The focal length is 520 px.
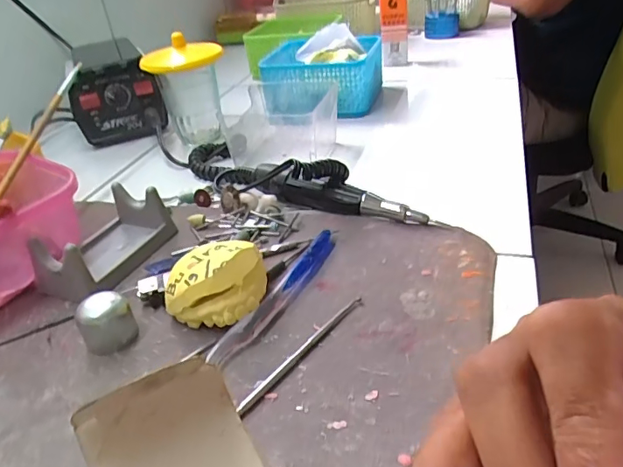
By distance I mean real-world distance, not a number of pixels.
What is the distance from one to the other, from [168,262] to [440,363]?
0.679ft

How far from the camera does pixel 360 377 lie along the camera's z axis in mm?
268

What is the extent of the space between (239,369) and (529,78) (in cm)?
105.2

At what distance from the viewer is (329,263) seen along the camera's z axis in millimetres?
359

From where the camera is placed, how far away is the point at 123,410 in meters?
0.18

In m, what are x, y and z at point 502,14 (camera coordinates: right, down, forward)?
(0.384, -0.439, 1.028)

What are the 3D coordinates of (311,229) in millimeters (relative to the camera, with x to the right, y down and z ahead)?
(0, -3, 402)

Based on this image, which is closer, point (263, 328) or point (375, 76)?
point (263, 328)

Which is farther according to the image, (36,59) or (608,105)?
(608,105)

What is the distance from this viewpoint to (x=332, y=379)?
26.9 centimetres

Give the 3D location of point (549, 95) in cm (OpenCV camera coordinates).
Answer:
(54.1, -31.4, 116.5)

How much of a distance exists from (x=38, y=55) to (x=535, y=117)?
3.350ft

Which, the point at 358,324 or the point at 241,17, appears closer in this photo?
the point at 358,324

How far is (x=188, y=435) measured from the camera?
0.19 metres

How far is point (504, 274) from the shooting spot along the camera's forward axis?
35.2 cm

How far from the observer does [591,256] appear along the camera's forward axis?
1.53 m

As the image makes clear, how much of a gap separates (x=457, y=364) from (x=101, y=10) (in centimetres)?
75.8

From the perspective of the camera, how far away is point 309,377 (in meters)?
0.27

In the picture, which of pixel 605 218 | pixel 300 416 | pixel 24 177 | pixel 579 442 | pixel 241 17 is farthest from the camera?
pixel 605 218

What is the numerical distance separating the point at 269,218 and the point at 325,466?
0.21m

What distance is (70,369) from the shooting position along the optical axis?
0.983ft

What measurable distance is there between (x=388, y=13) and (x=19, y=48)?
0.48 m

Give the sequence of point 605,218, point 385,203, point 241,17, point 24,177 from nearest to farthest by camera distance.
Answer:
point 385,203 < point 24,177 < point 241,17 < point 605,218
